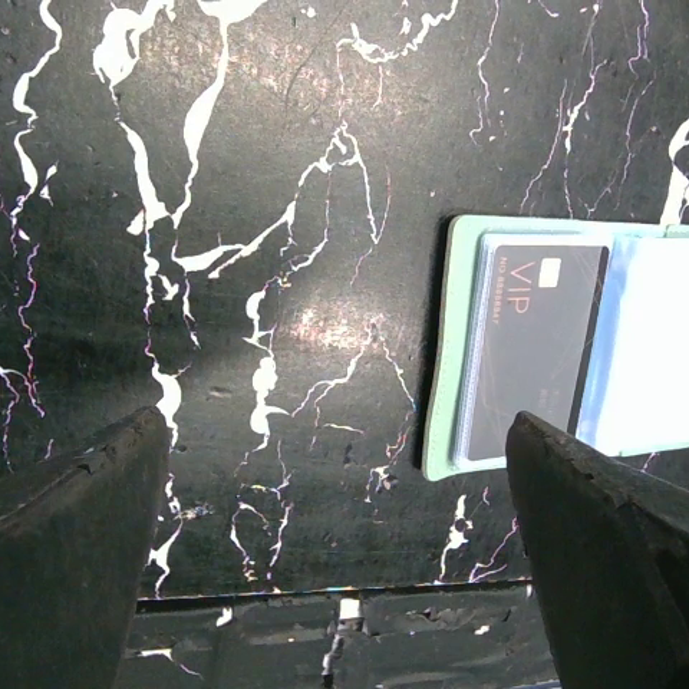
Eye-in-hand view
Align with the dark grey credit card near [544, 279]: left or right?
=> right
